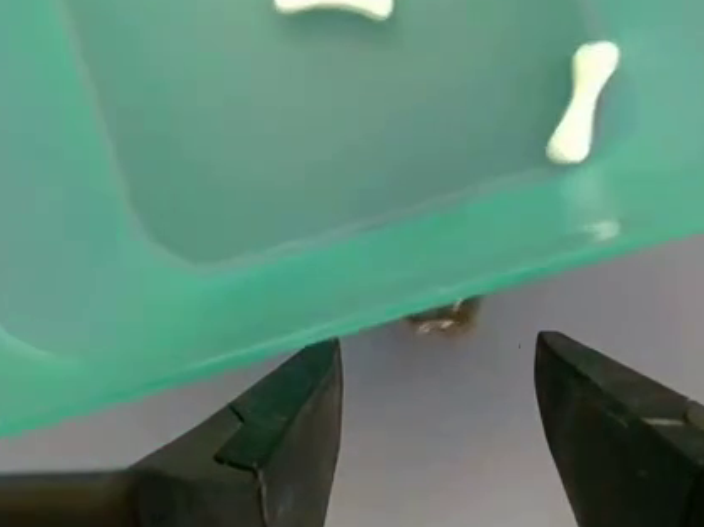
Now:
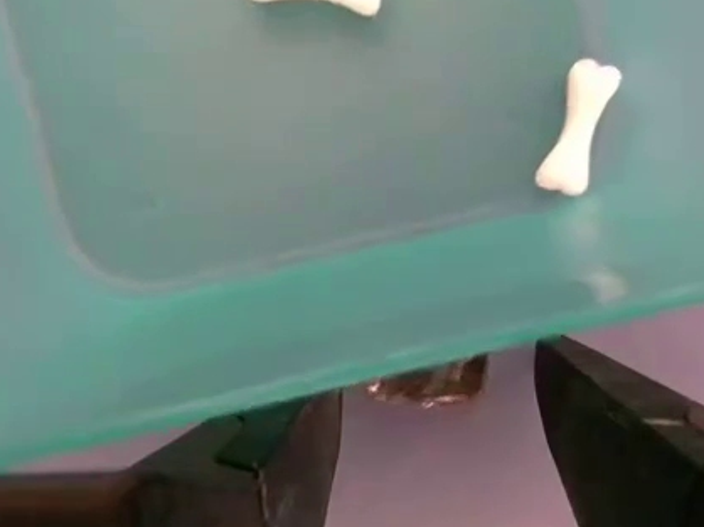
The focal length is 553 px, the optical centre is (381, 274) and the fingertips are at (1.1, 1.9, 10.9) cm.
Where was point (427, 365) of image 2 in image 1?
[432, 307]
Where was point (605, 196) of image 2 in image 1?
[605, 161]
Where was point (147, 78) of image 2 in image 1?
[190, 83]
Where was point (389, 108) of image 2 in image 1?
[406, 99]
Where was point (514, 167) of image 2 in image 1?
[523, 142]
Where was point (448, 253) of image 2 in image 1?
[464, 219]
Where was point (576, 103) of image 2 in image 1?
[580, 82]
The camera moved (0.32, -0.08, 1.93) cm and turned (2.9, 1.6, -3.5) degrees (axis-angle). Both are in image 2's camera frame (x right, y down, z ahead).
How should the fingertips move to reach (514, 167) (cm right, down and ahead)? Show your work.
Same point in image 1: (523, 142)
Lens distortion: small, but the shift is too small to rely on once the turn is undone
Estimated depth: about 11.5 cm
Right of the camera = (x - centre x) * depth / focal length = (514 - 381) * 11.5 / 553 = 2.8 cm
Down from the camera = (y - centre y) * depth / focal length = (167 - 274) * 11.5 / 553 = -2.2 cm
From the fingertips = (right, down, depth) - fingertips = (2.8, -2.2, 11.5) - (1.1, 1.9, 10.9) = (1.7, -4.1, 0.6) cm
If I closed now, would that point be between the fingertips? no
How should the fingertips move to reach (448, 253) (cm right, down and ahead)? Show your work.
Same point in image 1: (464, 219)
Lens distortion: small
With the camera's turn undone = (464, 219) rotated by (-2.9, -1.6, 3.5) degrees = (450, 252)
Shift in x = 450 - 448 = 2 px, too small to triangulate
Estimated depth: about 11.4 cm
Right of the camera = (x - centre x) * depth / focal length = (448 - 381) * 11.4 / 553 = 1.4 cm
Down from the camera = (y - centre y) * depth / focal length = (253 - 274) * 11.4 / 553 = -0.4 cm
From the fingertips = (right, down, depth) - fingertips = (1.4, -0.4, 11.4) - (1.1, 1.9, 10.9) = (0.3, -2.3, 0.5) cm
If I closed now, would that point be between the fingertips? no
